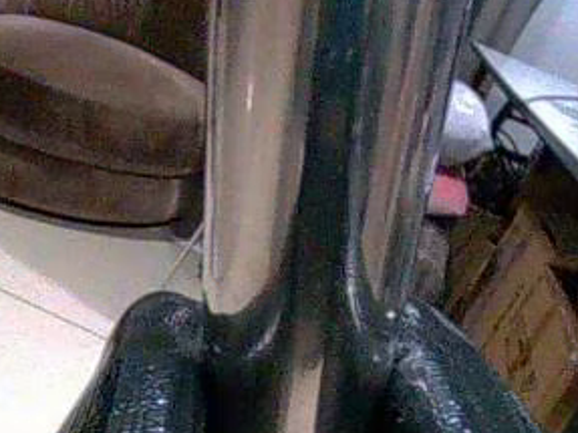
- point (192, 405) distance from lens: 7.5 cm.
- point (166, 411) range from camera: 7.2 cm.
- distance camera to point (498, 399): 7.7 cm.
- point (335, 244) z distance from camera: 6.9 cm.
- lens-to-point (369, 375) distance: 7.6 cm.
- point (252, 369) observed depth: 7.6 cm.
